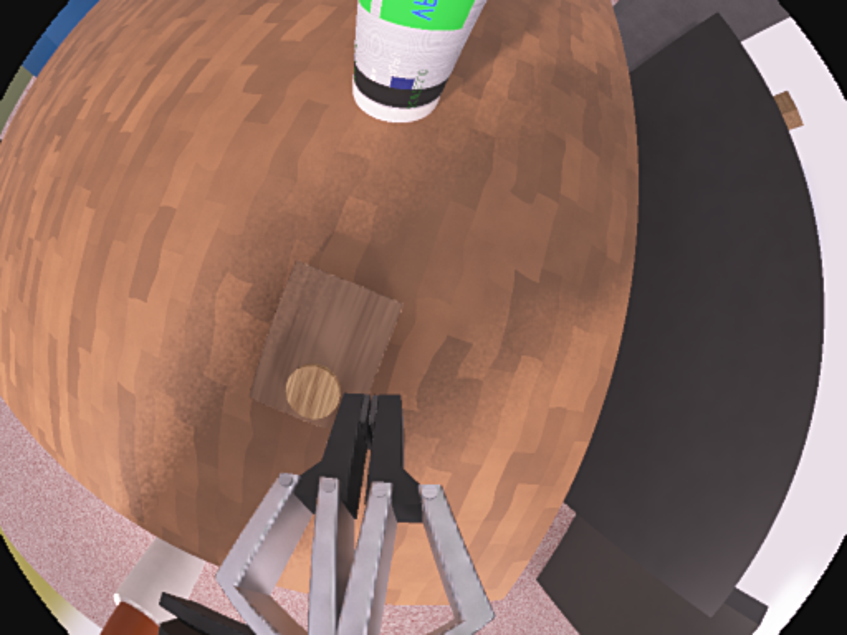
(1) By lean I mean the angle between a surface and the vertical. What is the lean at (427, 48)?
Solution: 0 degrees
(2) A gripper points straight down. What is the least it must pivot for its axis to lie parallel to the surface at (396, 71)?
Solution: 0 degrees
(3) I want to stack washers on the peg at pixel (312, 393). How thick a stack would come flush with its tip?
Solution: 8 mm
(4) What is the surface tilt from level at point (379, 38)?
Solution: 90 degrees
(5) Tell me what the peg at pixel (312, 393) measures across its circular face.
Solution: 27 mm
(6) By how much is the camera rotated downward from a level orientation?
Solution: 78 degrees
